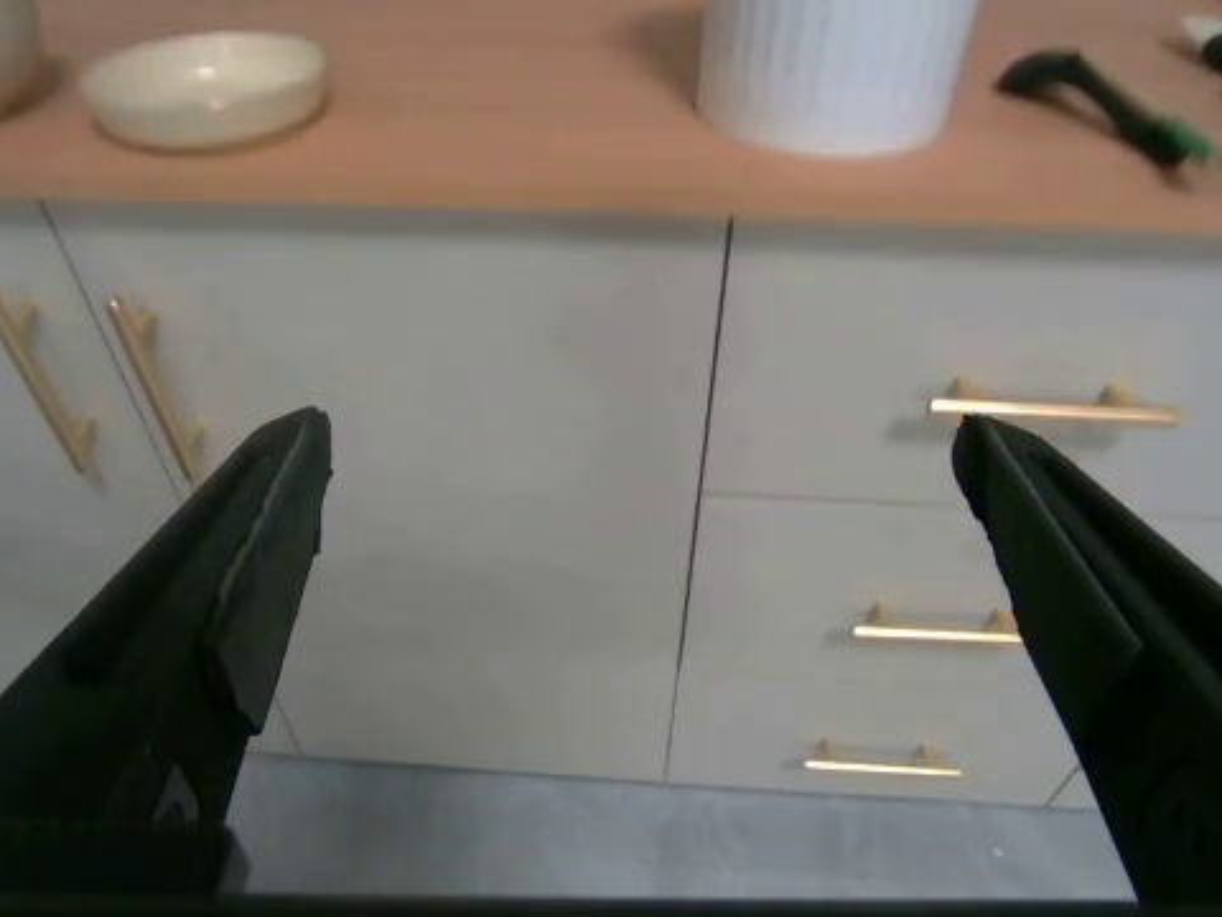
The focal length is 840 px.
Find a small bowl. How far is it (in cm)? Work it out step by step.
Pixel: (202, 105)
Endpoints: (82, 91), (324, 91)
Span in the image = 324 - 82 = 242 px
Actual span ≈ 12.0 cm
Depth = focal length × actual span / span in the image = 840 × 12.0 / 242 = 41.7 cm
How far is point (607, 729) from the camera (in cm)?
76.0
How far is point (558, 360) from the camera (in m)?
0.477
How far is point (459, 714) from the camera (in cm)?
76.6
